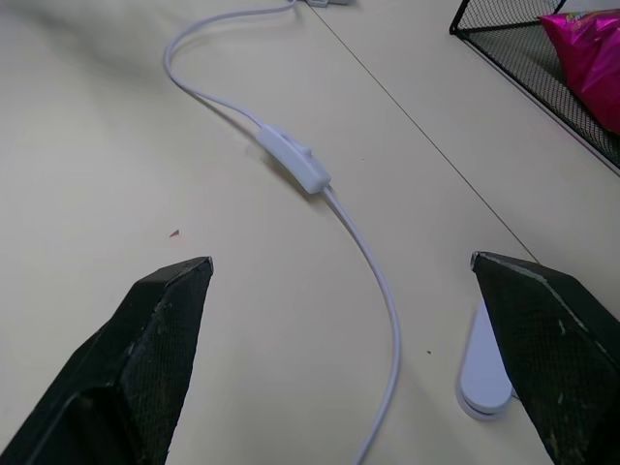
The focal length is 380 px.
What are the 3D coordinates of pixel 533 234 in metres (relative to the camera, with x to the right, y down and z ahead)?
(0.177, 0.002, 0.294)

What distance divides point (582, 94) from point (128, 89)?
1.484ft

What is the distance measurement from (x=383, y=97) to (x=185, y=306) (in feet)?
1.08

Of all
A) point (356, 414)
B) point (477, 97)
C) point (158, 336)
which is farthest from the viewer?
point (477, 97)

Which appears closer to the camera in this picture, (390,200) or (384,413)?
(384,413)

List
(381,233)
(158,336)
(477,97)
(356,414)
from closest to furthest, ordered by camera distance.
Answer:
(158,336)
(356,414)
(381,233)
(477,97)

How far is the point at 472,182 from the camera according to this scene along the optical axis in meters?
0.31

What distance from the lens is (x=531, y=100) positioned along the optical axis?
409 mm

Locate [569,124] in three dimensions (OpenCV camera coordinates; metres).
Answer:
(0.275, -0.113, 0.394)

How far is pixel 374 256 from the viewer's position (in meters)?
0.25

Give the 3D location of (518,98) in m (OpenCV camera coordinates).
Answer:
(0.230, -0.144, 0.407)

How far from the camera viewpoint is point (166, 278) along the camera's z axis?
0.08 metres

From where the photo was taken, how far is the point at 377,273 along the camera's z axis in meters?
0.24

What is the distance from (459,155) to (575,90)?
0.21 meters

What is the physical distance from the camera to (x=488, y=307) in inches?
3.74

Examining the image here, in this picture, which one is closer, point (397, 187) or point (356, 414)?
point (356, 414)

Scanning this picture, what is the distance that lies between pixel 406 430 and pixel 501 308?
0.425ft

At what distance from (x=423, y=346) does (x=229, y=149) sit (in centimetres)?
18.6

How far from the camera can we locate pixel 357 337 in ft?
0.70

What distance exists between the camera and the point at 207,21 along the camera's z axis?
36.7 cm

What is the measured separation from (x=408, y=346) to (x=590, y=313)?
159 millimetres

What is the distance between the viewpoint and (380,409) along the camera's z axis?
0.19 meters
